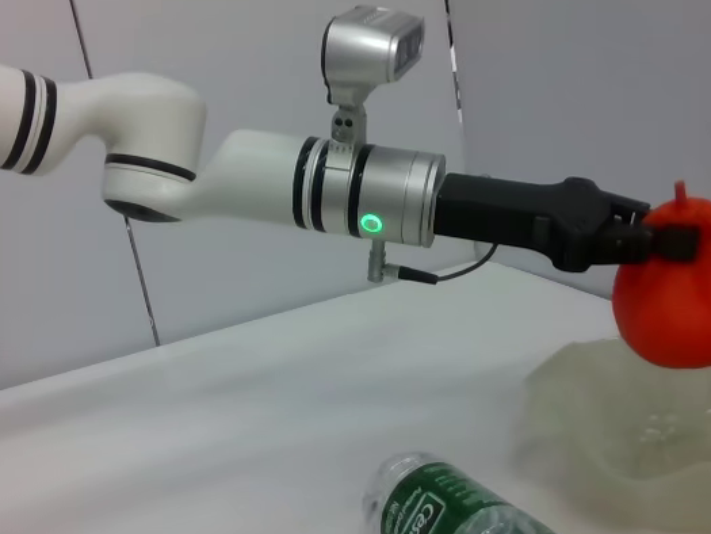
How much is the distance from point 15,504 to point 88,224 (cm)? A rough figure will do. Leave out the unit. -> 33
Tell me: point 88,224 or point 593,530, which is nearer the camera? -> point 593,530
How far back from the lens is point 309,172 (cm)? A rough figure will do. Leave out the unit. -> 49
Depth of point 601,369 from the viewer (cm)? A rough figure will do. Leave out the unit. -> 57
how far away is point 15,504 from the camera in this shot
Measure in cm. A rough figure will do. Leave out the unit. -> 60
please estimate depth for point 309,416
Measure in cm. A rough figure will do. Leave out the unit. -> 67
